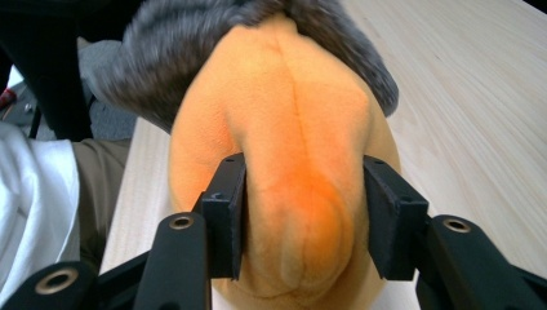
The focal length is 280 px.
Prompt: distance from point (106, 198) to point (194, 163)? Use mm.
Response: 246mm

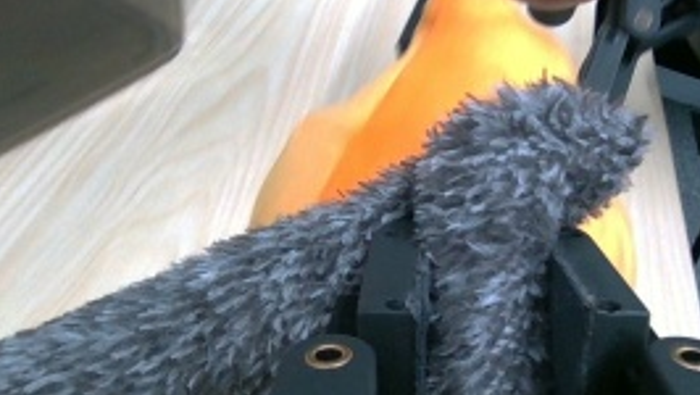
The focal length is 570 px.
Prompt: distance from point (488, 104) to point (151, 225)? Use mm.
Response: 186mm

